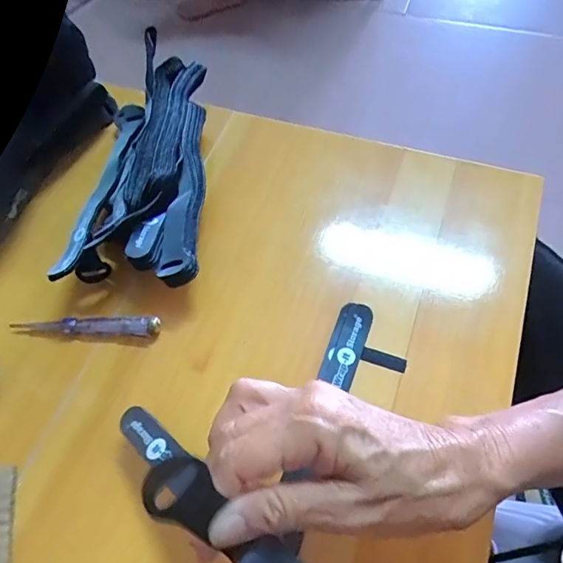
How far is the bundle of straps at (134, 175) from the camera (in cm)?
42.5
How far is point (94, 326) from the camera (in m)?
0.36
